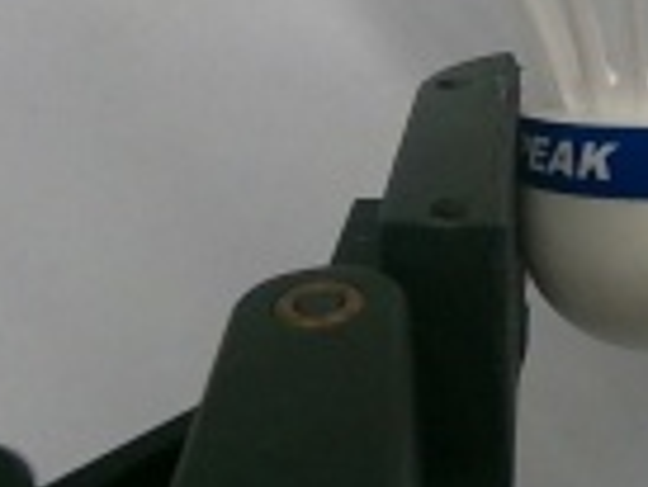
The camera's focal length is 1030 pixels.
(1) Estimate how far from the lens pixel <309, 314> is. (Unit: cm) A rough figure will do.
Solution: 8 centimeters from the camera.
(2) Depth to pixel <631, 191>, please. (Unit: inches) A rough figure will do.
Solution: Roughly 4 inches.
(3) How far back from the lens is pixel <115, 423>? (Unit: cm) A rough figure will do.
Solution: I'd estimate 16 centimeters.
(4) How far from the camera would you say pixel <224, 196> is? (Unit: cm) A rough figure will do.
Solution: Maybe 15 centimeters.
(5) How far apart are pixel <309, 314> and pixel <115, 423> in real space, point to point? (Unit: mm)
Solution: I get 87 millimeters.
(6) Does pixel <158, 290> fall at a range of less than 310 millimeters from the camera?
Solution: yes
